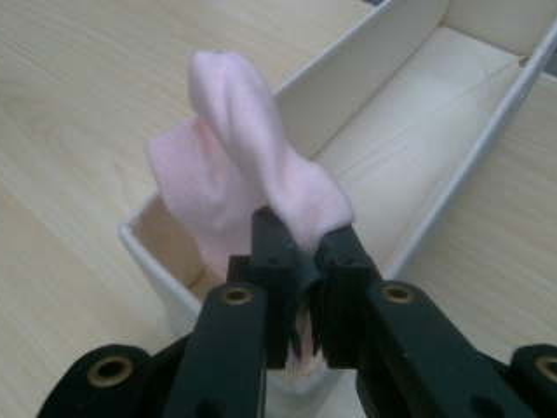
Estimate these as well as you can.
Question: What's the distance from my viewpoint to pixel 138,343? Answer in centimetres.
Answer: 22.2 cm

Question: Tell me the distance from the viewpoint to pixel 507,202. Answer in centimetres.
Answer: 29.6 cm

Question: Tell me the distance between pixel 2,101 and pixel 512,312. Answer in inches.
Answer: 17.7 in

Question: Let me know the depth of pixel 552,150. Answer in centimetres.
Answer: 32.7 cm

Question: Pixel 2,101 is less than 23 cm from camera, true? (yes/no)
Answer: No

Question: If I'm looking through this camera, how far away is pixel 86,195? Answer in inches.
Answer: 11.1 in

